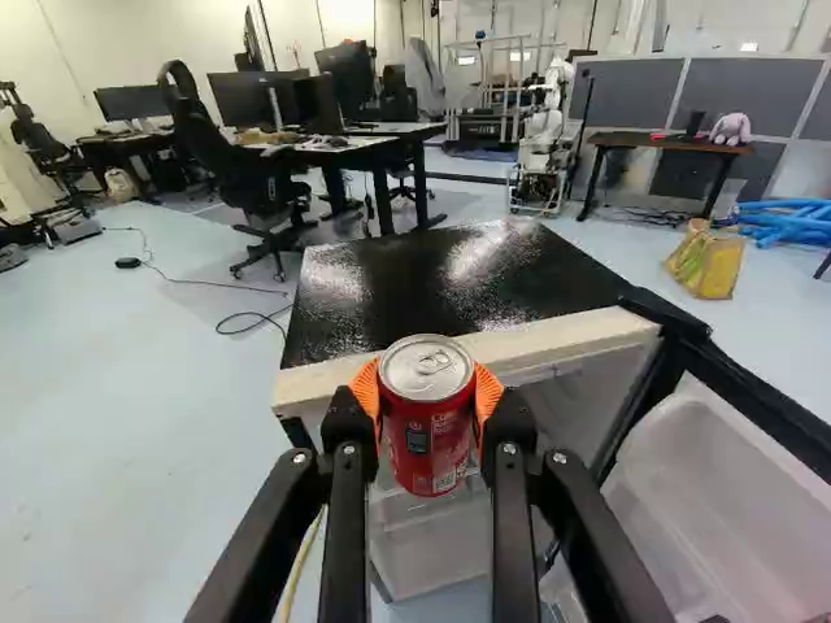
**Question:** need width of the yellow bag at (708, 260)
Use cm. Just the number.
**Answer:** 37.7

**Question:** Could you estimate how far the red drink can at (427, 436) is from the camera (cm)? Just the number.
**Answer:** 15.6

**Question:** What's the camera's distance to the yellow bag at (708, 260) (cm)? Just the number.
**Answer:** 173.0

